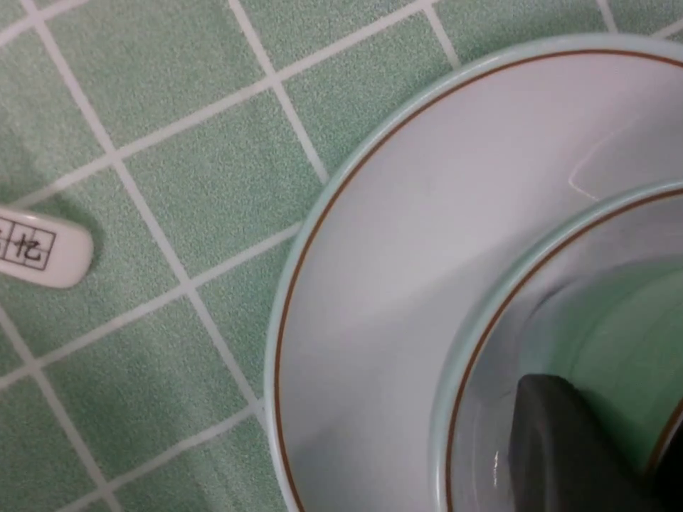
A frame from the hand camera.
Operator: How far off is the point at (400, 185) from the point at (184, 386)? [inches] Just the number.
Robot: 3.1
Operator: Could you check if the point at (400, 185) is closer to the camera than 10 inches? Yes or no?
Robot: yes
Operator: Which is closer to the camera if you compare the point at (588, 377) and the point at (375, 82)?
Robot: point at (588, 377)
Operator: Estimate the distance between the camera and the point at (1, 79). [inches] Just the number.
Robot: 6.4
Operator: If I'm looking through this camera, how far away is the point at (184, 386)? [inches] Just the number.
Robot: 6.9
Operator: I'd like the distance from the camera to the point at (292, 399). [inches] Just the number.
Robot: 6.4
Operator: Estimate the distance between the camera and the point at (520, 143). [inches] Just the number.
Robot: 6.8
